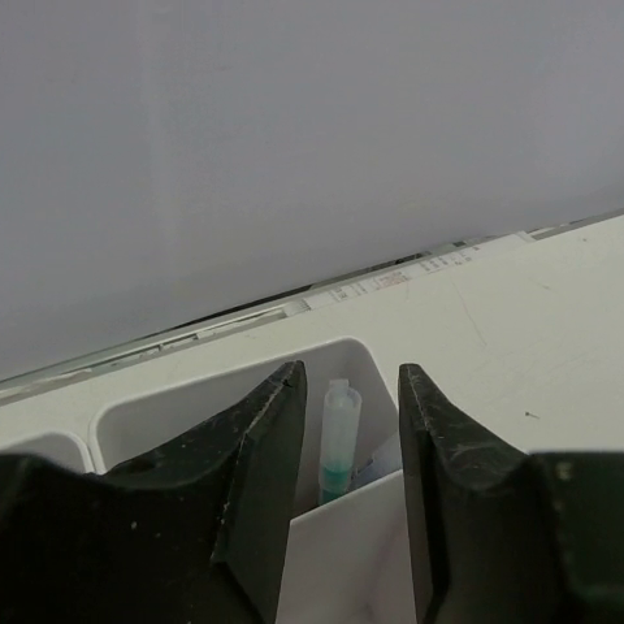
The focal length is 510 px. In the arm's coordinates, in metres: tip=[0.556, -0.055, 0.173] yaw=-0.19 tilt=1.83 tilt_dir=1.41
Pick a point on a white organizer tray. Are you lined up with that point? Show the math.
White organizer tray: pixel (347, 553)
Where the gripper would land if lowered vertically: (346, 406)
Gap right in the image ≈ 0.005 m
Gap up in the image ≈ -0.016 m
Image right, in the arm's axes = (cos(yaw), sin(yaw)) = (cos(-0.19), sin(-0.19)) = (0.982, -0.189)
Image up, in the arm's axes = (-sin(yaw), cos(yaw)) = (0.189, 0.982)
Move = gap right × image right + gap up × image up = 0.005 × (0.982, -0.189) + (-0.016) × (0.189, 0.982) = (0.002, -0.017) m
Target = tip + move = (0.556, -0.055) + (0.002, -0.017) = (0.558, -0.072) m
Length of the move = √(0.002² + (-0.017)²) = 0.017 m
Lined up (within 0.02 m)? 0.017 < 0.02, so yes
